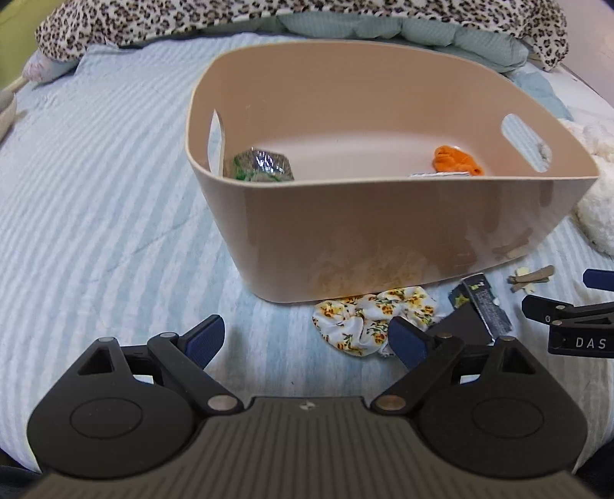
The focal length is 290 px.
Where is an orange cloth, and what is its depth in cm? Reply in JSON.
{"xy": [454, 159], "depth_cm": 26.8}
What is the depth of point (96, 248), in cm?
20.4
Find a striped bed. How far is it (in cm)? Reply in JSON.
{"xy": [96, 192], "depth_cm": 23.9}
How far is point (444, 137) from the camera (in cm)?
30.4
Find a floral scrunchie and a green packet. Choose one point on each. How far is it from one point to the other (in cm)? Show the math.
Floral scrunchie: pixel (368, 321), depth ≈ 17.2 cm
Green packet: pixel (264, 166), depth ≈ 22.0 cm
Difference in the image plane ≈ 13.2 cm
Depth difference = 22.0 − 17.2 = 4.8 cm
Distance = √(difference in the image plane² + depth difference²) = √(13.2² + 4.8²) = 14.0 cm
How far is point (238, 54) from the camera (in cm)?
19.8
